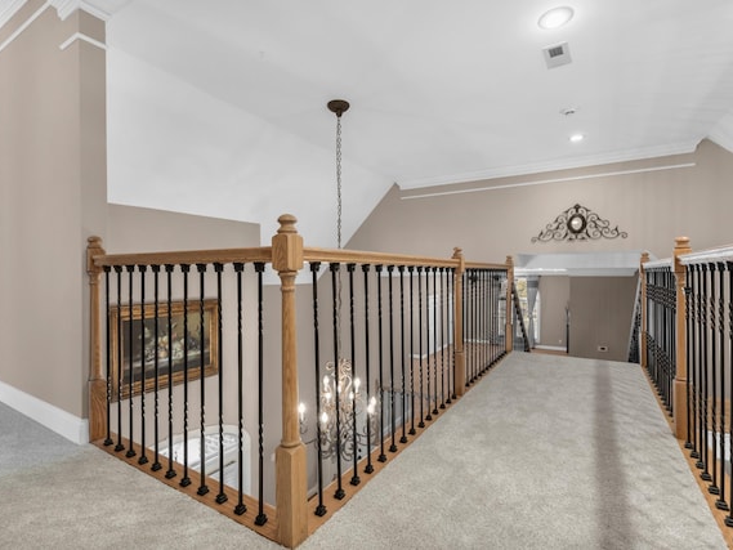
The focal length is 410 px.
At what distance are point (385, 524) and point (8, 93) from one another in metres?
3.72

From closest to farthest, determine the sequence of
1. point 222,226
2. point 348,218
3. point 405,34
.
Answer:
1. point 405,34
2. point 222,226
3. point 348,218

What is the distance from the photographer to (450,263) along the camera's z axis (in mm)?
2890

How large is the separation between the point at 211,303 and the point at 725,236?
20.4 feet

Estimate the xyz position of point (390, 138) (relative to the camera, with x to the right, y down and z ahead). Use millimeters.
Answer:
(305, -1711, 5136)

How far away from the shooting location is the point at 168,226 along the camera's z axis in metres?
4.66

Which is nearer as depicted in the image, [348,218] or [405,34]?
[405,34]

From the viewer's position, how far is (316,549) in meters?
1.39

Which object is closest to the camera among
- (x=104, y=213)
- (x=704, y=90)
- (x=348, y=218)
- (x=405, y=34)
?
(x=104, y=213)

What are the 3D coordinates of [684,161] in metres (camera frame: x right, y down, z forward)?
(3.92, -1.40, 5.09)

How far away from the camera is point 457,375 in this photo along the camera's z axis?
3094 millimetres

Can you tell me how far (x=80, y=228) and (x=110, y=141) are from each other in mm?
1919

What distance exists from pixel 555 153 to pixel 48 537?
6073 mm

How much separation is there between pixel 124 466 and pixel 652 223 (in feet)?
20.0

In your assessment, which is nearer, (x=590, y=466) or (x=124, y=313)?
(x=590, y=466)

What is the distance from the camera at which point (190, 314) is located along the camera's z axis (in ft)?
16.4

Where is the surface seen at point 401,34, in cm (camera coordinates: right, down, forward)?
(25, -175, 298)

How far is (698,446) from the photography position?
2.14 m

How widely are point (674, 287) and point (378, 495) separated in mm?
2241

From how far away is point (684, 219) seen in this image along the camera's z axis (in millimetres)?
5099

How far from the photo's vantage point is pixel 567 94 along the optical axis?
12.8ft

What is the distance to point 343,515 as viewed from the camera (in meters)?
1.57
